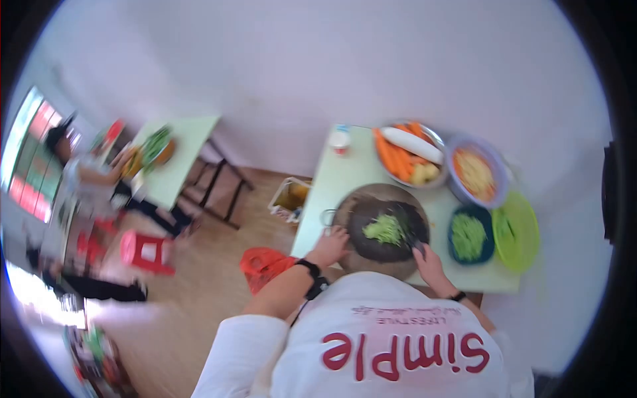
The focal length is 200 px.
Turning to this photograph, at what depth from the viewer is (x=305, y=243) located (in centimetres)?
65.3

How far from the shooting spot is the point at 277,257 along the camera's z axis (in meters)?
1.208

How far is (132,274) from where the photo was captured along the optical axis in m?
1.189

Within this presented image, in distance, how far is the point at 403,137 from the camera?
0.645 meters

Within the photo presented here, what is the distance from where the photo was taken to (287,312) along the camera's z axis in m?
0.320

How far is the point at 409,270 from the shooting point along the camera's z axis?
543 mm

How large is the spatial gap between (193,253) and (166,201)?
0.450 m

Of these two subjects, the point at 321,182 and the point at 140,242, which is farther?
the point at 140,242

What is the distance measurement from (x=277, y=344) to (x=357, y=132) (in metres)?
0.844

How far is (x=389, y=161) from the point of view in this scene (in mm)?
666

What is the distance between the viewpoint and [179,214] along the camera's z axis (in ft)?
4.474

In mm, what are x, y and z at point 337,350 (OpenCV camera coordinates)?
(31, 163, 162)

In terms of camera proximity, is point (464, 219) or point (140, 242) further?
point (140, 242)

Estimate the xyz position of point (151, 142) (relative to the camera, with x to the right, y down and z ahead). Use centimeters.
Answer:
(-90.2, -28.9, 89.5)

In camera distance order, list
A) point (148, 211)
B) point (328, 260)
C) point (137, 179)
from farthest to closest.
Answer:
1. point (148, 211)
2. point (137, 179)
3. point (328, 260)

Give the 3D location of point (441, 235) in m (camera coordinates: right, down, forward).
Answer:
(0.456, 0.147, 0.570)

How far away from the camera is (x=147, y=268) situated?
1228 mm

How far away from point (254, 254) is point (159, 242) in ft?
2.926

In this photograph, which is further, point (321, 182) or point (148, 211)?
point (148, 211)

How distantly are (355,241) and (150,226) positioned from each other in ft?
4.838

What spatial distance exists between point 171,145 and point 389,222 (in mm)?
1139

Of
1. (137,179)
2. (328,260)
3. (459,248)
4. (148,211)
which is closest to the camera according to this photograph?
(328,260)

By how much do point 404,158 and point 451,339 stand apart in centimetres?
61.8
